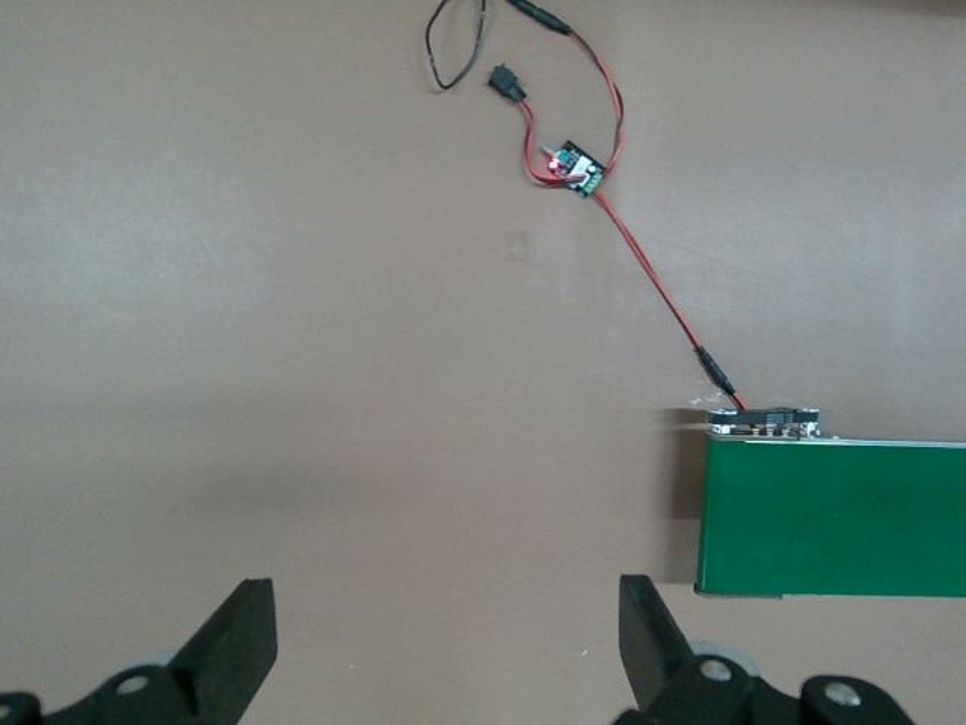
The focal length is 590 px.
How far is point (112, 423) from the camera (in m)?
0.586
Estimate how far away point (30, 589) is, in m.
0.598
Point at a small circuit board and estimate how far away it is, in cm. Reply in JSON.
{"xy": [568, 162], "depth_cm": 56.9}
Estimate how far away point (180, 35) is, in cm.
55.3
